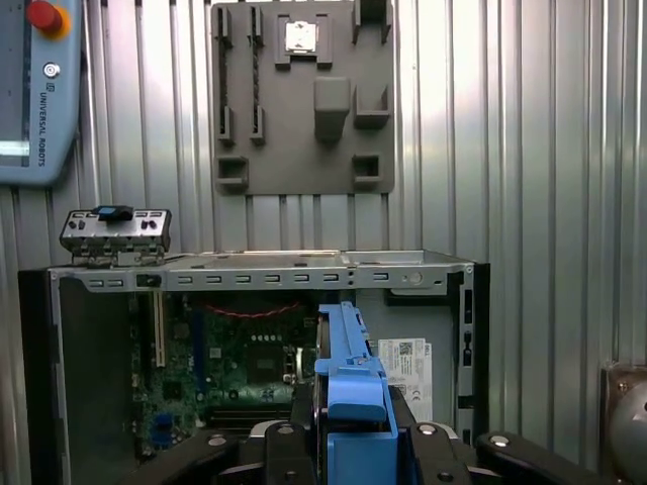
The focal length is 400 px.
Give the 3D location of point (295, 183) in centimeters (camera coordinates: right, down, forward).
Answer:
(-3.2, -7.5, 46.4)

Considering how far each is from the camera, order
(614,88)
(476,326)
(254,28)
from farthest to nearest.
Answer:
(614,88), (254,28), (476,326)

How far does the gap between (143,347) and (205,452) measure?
41.1 cm

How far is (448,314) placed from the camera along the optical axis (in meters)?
0.318

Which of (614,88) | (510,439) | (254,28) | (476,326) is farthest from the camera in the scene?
(614,88)

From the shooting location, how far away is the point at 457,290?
309mm

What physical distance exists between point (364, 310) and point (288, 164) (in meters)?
0.218

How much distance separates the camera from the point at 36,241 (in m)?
0.473

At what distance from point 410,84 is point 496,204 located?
6.85 inches

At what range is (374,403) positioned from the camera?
115 millimetres

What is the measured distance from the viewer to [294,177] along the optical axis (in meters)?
0.464

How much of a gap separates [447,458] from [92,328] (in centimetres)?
36.9

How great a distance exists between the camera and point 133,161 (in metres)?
0.469

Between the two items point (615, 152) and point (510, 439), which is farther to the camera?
point (615, 152)

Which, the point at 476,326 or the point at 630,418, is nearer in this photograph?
the point at 476,326

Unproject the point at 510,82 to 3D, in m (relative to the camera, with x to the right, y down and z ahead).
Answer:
(0.219, -0.194, 0.465)

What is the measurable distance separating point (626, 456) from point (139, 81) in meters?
0.716

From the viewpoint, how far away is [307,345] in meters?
0.462

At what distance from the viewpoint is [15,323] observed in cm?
47.9

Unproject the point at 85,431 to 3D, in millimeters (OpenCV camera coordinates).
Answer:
(-211, 163, 349)

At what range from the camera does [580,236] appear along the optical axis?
475 millimetres

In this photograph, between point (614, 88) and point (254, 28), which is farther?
point (614, 88)

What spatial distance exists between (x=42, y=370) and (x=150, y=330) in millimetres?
152
